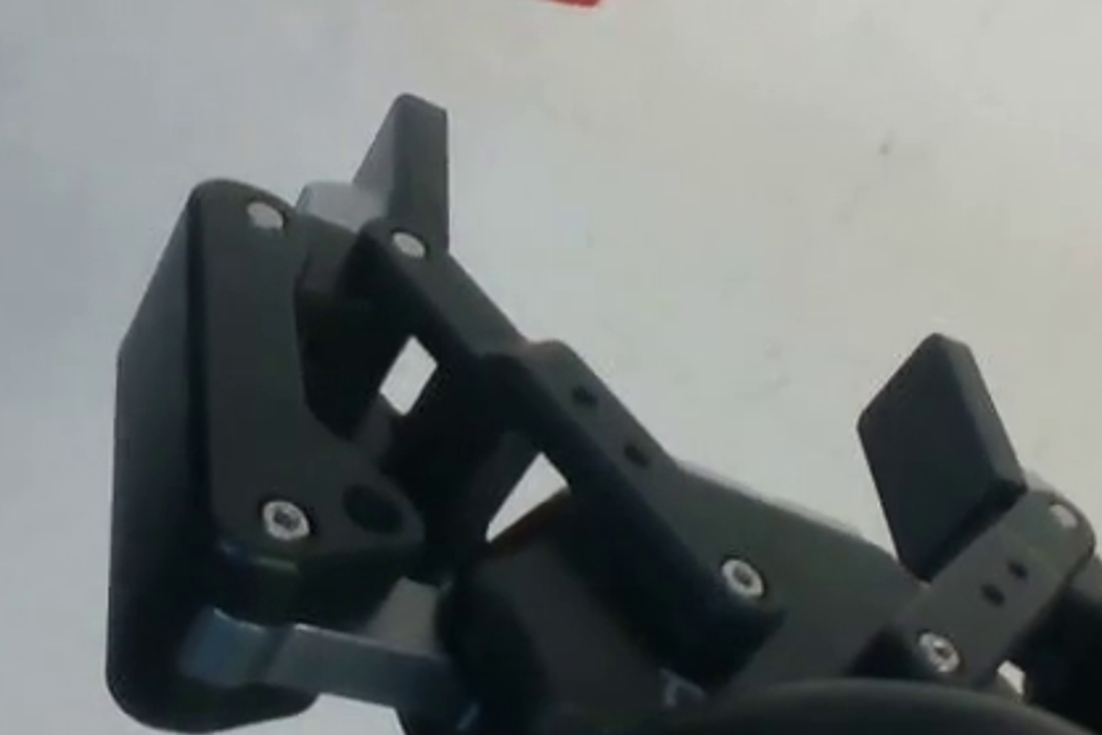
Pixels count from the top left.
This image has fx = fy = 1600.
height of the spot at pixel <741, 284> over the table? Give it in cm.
0.0
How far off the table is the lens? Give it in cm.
35.7
